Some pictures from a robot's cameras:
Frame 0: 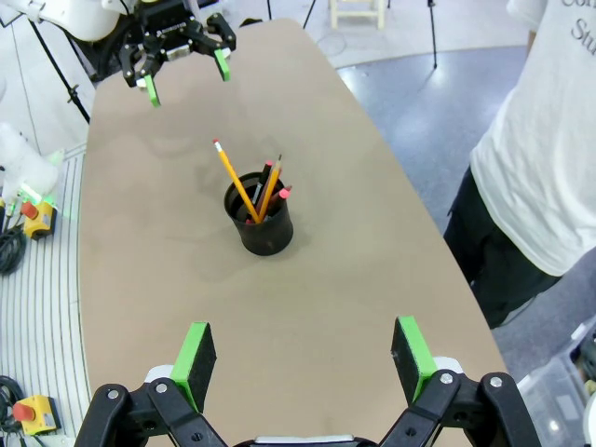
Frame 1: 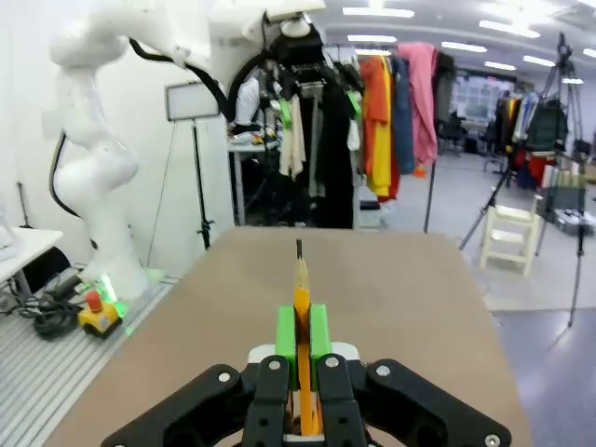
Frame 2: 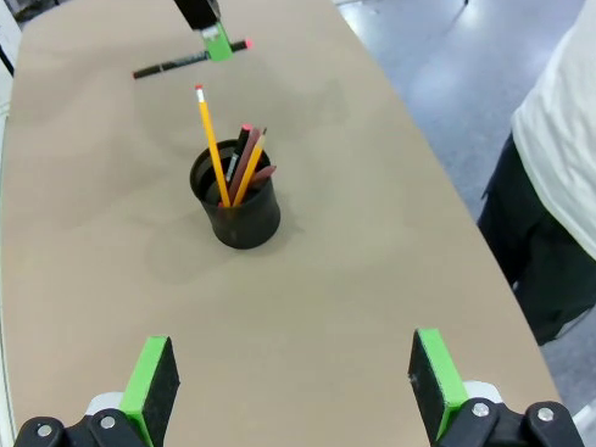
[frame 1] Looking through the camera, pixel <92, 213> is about 71.8 centimetres away.
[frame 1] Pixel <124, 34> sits 54.8 centimetres from the camera.
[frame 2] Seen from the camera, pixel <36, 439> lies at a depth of 8.2 centimetres.
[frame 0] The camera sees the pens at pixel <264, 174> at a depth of 43.6 centimetres.
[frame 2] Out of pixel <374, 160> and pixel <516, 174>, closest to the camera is pixel <374, 160>.
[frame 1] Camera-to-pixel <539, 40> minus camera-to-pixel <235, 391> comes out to 382.4 centimetres.
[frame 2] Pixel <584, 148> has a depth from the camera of 51.3 centimetres.
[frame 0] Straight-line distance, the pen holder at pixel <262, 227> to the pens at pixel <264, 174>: 6.8 centimetres.
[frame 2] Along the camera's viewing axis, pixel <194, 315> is 47.0 centimetres out.
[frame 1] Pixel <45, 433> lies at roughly 41.5 centimetres from the camera.
